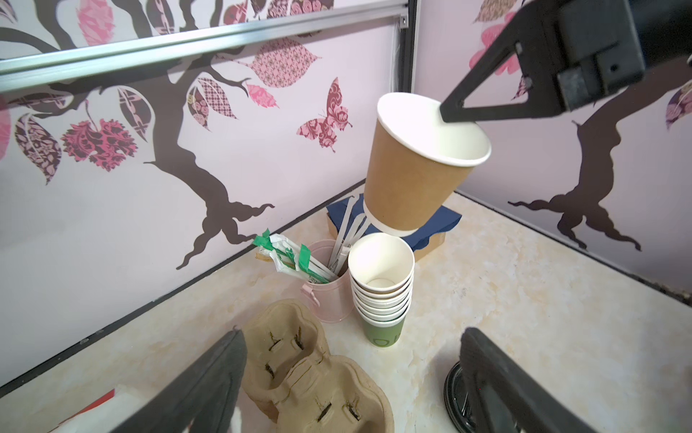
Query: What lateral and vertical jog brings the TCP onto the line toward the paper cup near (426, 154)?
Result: right 5 centimetres / up 5 centimetres
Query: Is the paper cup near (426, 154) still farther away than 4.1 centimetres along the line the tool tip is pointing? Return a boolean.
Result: true
